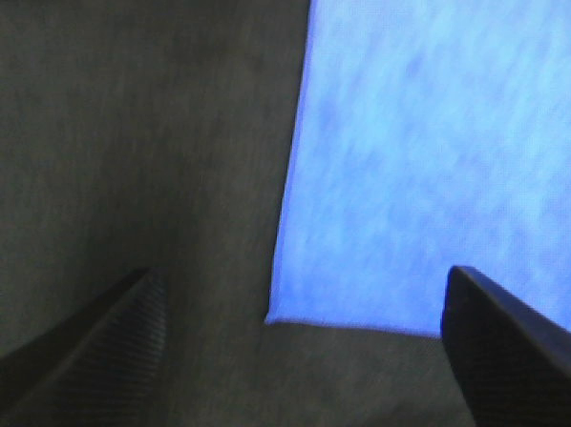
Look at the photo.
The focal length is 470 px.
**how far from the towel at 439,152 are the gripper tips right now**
The towel at 439,152 is located 29.7 centimeters from the end effector's fingertips.

